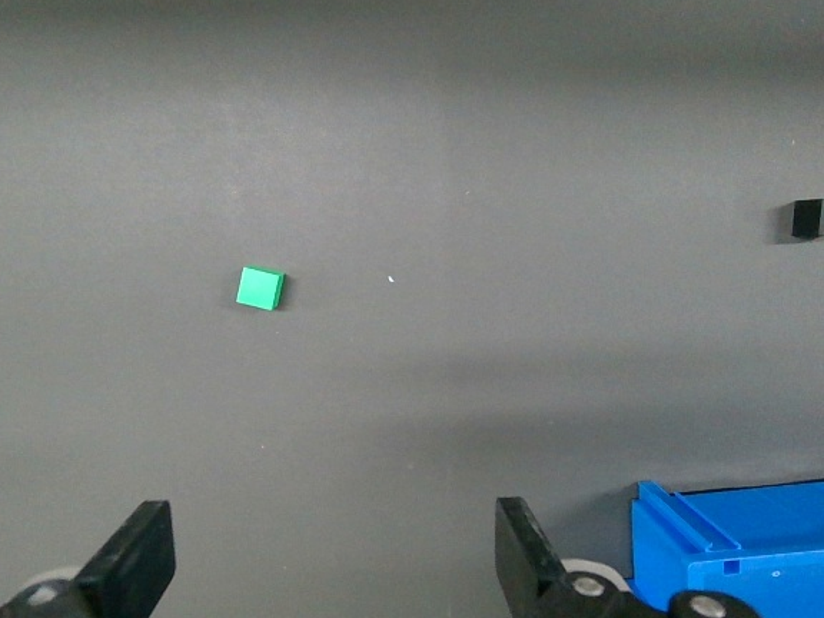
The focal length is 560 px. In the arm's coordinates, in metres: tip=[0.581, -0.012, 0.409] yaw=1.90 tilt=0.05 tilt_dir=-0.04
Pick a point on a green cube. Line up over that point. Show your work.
Green cube: pixel (259, 283)
Where the gripper would land: (368, 333)
Offset right in the image ≈ -0.104 m
Offset up in the image ≈ 0.055 m
Image right, in the arm's axes = (cos(yaw), sin(yaw)) = (cos(1.90), sin(1.90)) = (-0.323, 0.946)
Image up, in the arm's axes = (-sin(yaw), cos(yaw)) = (-0.946, -0.323)
Move = offset right × image right + offset up × image up = -0.104 × (-0.323, 0.946) + 0.055 × (-0.946, -0.323) = (-0.018, -0.116) m
New position = tip + move = (0.581, -0.012) + (-0.018, -0.116) = (0.563, -0.128) m
Distance to move = √((-0.018)² + (-0.116)²) = 0.117 m
Already lined up (within 0.02 m)? 0.117 ≥ 0.02, so no
